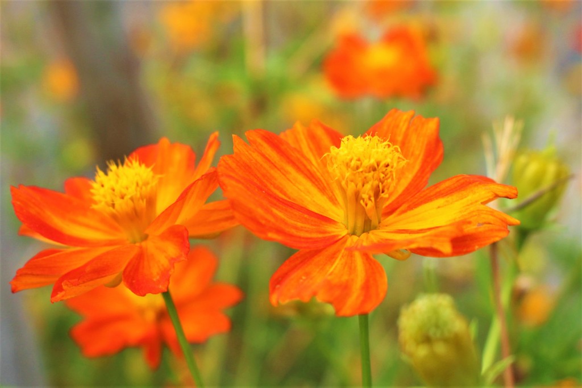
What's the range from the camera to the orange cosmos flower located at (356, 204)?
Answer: 15.1 cm, roughly.
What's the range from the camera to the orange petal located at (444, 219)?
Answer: 14.3 cm, roughly.
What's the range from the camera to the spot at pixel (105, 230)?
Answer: 16.0 cm, roughly.
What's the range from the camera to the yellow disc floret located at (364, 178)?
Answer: 15.1 cm, roughly.
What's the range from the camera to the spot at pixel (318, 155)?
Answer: 15.7 cm, roughly.
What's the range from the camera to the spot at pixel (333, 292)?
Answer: 12.7 cm, roughly.
